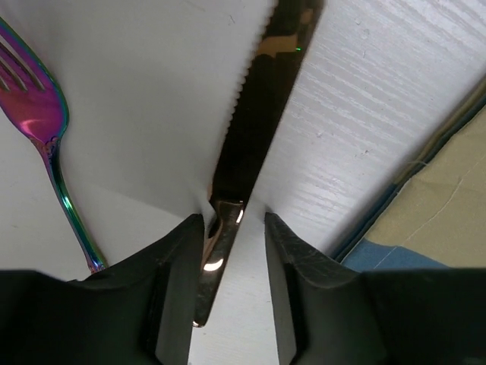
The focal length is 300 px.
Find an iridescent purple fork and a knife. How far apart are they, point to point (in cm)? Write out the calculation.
Iridescent purple fork: at (33, 102), depth ~ 11.6 cm
Knife: at (274, 68), depth ~ 10.9 cm
Difference in the image plane ~ 9.5 cm
Depth difference = 11.6 - 10.9 = 0.7 cm
Total distance = sqrt(difference in the image plane**2 + depth difference**2) = sqrt(9.5**2 + 0.7**2) = 9.5 cm
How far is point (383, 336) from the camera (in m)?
0.031
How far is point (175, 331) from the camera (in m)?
0.091
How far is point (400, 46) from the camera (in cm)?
10.4
